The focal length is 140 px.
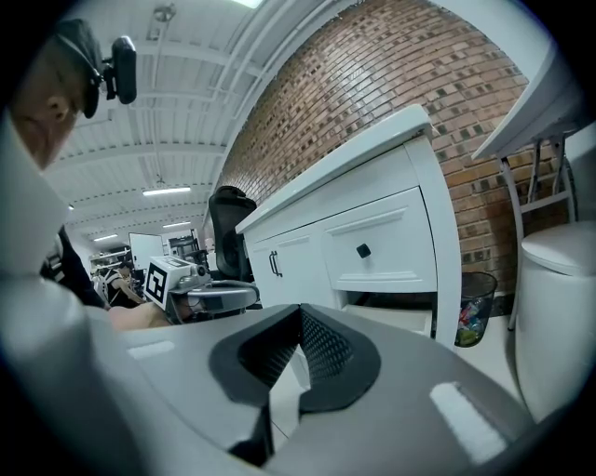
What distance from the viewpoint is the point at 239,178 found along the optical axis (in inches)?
80.22

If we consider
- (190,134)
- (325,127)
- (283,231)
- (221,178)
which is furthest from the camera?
(221,178)

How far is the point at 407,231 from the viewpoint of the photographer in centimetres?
24.6

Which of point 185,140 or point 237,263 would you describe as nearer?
point 237,263

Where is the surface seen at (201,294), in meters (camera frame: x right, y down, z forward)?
(-0.140, 0.084, 0.170)

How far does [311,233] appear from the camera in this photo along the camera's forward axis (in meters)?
0.454

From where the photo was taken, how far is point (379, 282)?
1.004 feet

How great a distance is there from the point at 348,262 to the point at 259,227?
20.17 inches

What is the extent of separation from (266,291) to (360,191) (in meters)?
0.749

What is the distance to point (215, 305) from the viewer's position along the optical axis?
17.2cm

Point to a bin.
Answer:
[475,321]

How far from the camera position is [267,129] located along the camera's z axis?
1.298m

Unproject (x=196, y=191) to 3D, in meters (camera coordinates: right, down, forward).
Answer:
(-3.047, -1.332, 3.511)

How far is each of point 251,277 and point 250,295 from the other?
956mm

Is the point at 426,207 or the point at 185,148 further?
the point at 185,148

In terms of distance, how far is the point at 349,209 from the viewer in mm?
343

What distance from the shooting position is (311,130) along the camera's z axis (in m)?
0.908

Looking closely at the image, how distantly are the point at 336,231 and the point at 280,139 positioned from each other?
1232 millimetres
